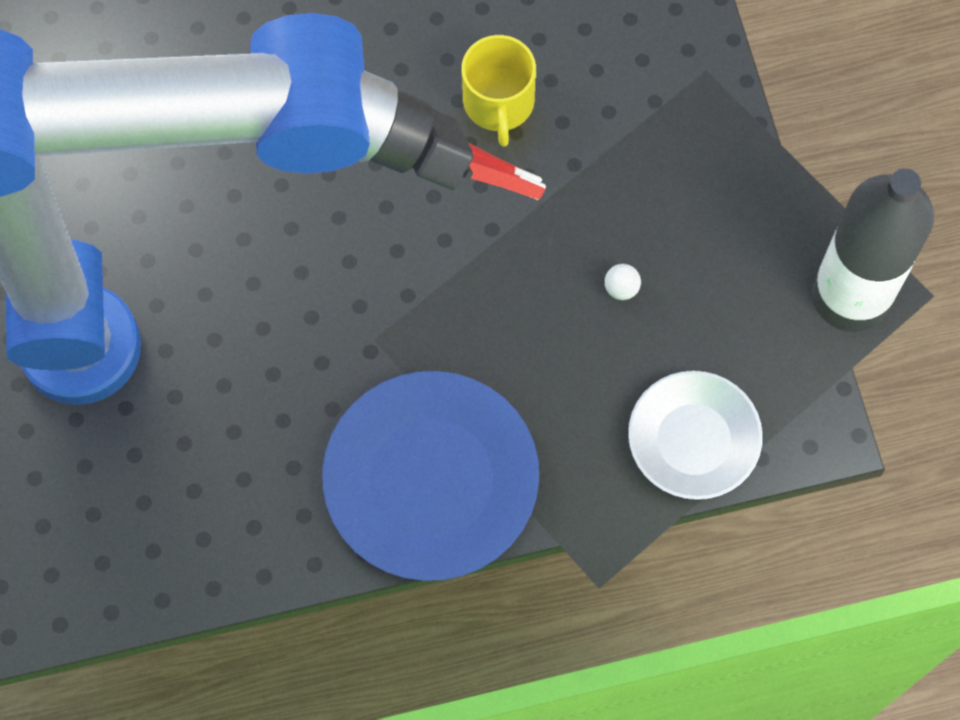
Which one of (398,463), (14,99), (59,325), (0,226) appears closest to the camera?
(14,99)

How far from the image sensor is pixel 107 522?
212.1 cm

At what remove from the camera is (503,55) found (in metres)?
2.260

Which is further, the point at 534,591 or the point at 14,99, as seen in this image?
the point at 534,591

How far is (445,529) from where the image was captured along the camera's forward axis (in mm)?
2111

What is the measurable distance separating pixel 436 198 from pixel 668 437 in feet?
1.264

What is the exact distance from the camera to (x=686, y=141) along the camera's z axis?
88.99 inches

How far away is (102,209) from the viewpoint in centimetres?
224.0

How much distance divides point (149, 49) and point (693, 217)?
0.670 meters

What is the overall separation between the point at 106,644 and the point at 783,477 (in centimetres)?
75.1

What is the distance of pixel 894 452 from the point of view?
3075 mm

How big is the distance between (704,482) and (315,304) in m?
0.478

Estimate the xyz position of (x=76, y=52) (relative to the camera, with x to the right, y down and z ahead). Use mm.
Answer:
(-476, -363, 2305)

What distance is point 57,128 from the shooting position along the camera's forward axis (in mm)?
1628

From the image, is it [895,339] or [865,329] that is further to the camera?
[895,339]

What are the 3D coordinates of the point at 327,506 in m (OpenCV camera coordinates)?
(-0.164, 0.158, 2.101)

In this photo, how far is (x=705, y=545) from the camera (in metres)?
3.030
